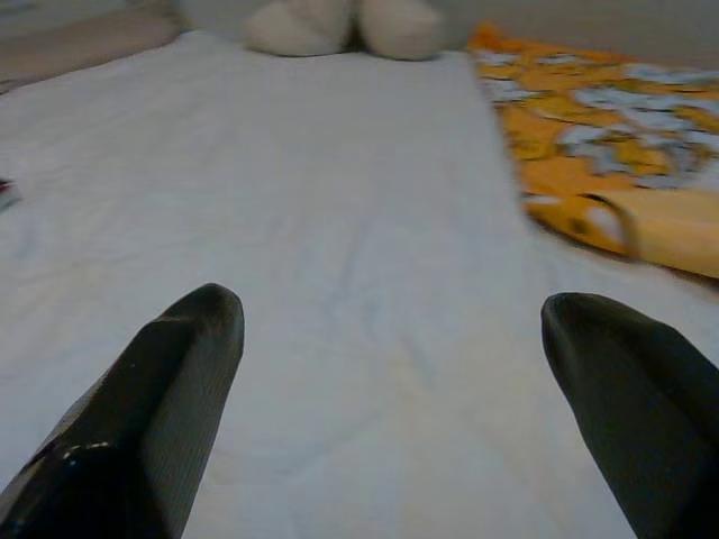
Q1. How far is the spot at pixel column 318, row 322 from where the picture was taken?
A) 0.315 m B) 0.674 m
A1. A

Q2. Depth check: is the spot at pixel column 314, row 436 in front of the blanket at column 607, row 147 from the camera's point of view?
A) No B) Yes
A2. B

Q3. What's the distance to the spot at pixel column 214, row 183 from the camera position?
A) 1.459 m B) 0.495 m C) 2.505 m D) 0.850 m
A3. B

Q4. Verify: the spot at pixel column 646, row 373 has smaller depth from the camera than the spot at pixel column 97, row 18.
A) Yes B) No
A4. A

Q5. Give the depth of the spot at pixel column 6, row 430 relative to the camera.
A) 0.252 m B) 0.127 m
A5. A

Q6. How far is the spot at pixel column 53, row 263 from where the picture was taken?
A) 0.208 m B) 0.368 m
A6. B

